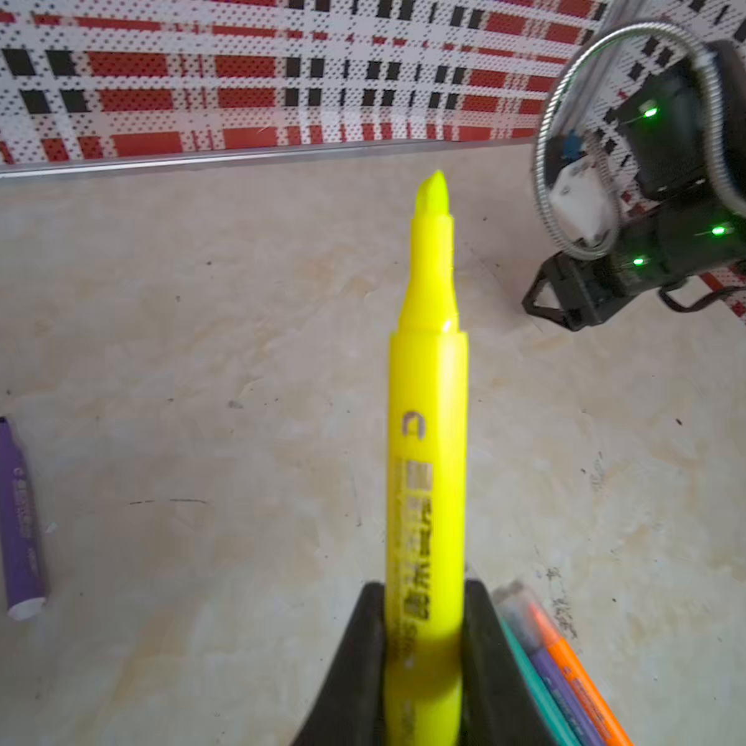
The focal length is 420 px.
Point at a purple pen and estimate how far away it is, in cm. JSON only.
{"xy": [18, 516], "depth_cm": 24.5}
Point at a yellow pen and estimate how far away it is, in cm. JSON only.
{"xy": [427, 452], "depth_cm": 7.1}
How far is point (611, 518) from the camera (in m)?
0.369
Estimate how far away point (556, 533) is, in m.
0.346
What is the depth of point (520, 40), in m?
0.617
